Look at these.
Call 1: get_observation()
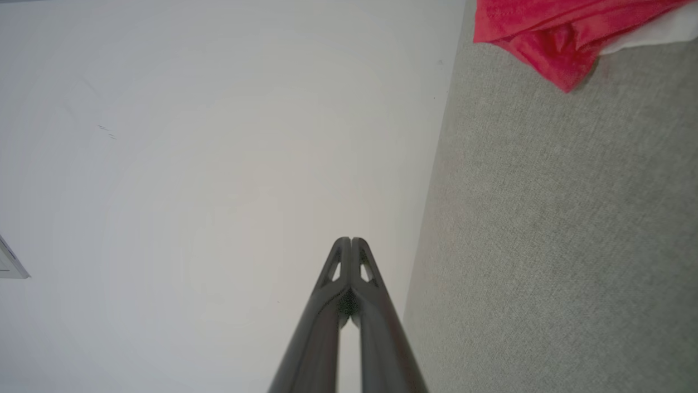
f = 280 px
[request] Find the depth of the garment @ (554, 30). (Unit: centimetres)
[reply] 13.7 cm
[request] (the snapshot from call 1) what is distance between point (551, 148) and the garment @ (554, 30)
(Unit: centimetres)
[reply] 6.3 cm
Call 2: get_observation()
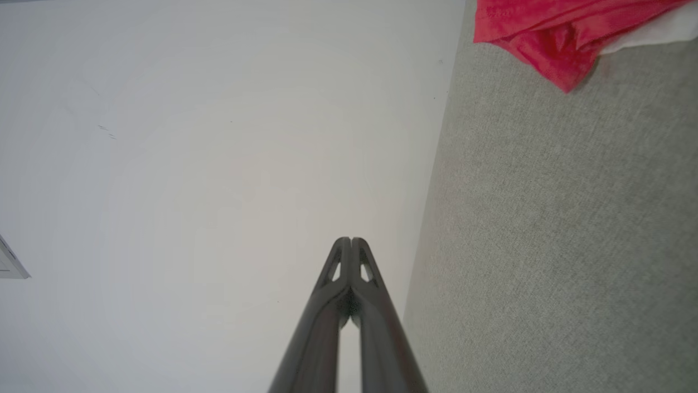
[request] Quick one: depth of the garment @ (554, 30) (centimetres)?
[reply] 13.6 cm
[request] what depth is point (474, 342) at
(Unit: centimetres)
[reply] 24.4 cm
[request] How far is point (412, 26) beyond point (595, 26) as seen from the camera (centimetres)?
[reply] 37.9 cm
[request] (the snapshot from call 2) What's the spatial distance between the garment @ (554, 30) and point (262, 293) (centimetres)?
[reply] 73.0 cm
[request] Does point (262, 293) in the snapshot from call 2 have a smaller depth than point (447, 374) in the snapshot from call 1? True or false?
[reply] false
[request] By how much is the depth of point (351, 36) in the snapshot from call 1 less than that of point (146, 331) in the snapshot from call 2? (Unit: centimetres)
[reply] 22.5 cm
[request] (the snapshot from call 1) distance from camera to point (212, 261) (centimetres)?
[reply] 65.1 cm
